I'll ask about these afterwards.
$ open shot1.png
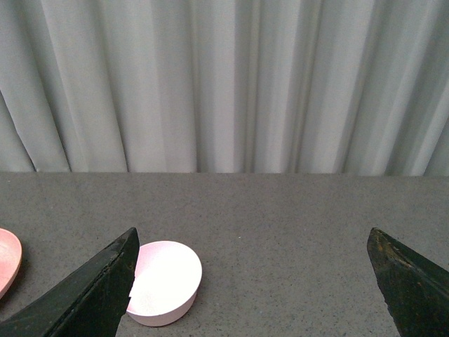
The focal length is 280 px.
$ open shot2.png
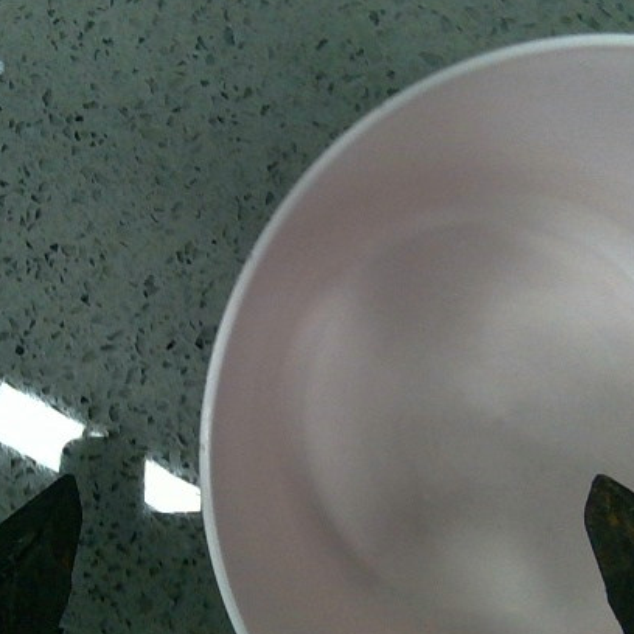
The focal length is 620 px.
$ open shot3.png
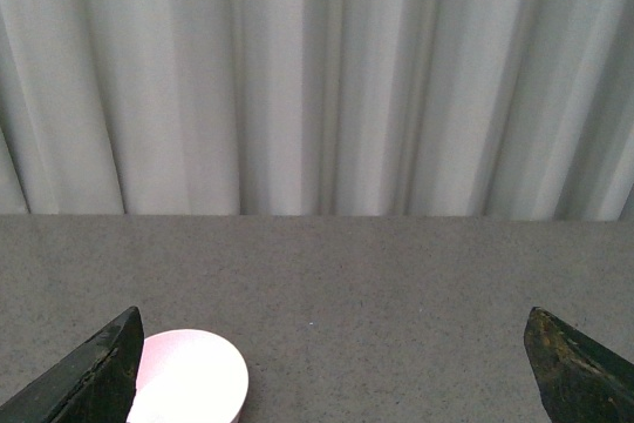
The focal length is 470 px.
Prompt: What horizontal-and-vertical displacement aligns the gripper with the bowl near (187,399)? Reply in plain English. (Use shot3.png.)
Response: To center the bowl near (187,399) on the tool axis, the gripper moves 10.0 cm to the left and 29.2 cm down.

